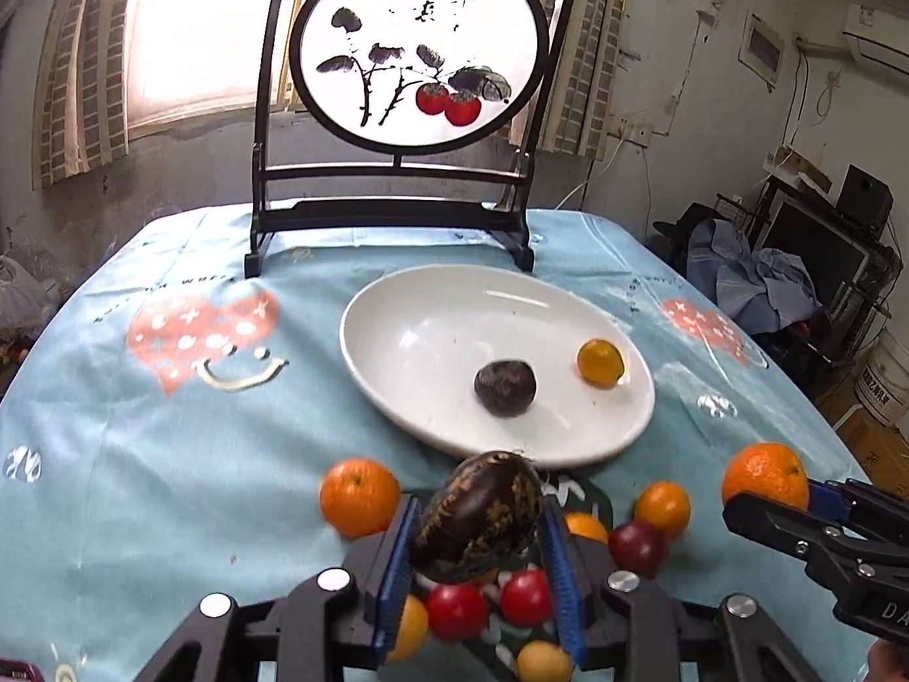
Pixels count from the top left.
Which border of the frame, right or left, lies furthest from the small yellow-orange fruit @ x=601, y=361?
Left.
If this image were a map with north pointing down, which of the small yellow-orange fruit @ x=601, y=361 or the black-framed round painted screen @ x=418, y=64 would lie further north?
The small yellow-orange fruit.
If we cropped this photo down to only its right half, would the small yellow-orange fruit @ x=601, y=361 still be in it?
Yes.
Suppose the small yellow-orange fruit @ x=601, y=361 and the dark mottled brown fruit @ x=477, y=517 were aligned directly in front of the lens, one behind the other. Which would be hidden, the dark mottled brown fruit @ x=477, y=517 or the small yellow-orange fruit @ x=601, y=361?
The small yellow-orange fruit.
